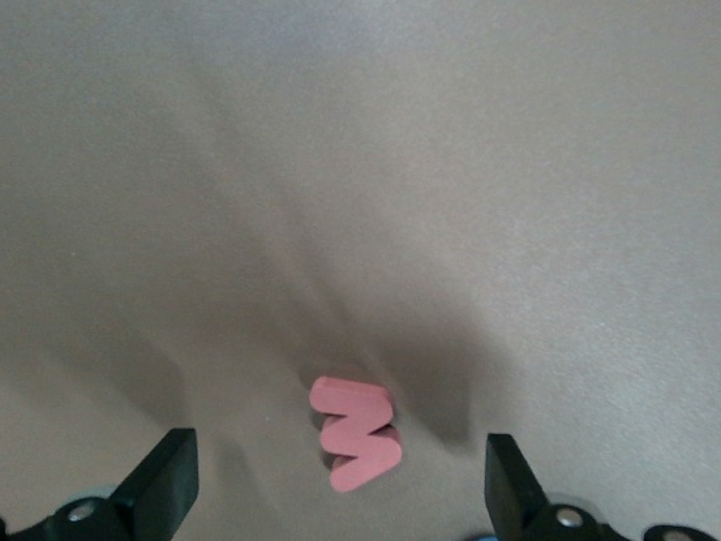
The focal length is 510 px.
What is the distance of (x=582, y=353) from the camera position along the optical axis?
152mm

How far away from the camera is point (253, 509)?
6.66 inches

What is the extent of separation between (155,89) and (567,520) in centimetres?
15.2

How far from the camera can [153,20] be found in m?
0.14

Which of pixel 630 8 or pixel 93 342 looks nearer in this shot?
pixel 630 8

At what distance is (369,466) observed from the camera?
0.514 feet

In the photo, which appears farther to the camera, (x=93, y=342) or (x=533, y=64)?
(x=93, y=342)

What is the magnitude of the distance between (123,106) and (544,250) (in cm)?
13.1

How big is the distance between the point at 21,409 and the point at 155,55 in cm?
12.2

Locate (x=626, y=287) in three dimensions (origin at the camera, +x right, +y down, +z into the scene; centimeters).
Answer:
(7.9, 0.5, 14.7)

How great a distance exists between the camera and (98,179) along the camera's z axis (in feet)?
0.50

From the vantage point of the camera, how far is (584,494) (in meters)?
0.16

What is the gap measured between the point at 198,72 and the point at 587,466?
0.17 metres

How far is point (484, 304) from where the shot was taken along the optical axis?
151 mm

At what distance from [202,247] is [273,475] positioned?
7.8 cm

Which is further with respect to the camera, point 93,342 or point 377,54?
point 93,342

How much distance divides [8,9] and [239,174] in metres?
0.08

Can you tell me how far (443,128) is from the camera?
143 mm

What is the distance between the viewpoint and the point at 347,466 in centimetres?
15.7

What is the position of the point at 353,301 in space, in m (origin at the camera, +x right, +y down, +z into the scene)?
(-0.002, 0.009, 0.154)

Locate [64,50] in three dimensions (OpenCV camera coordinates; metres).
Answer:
(-0.086, -0.064, 0.147)
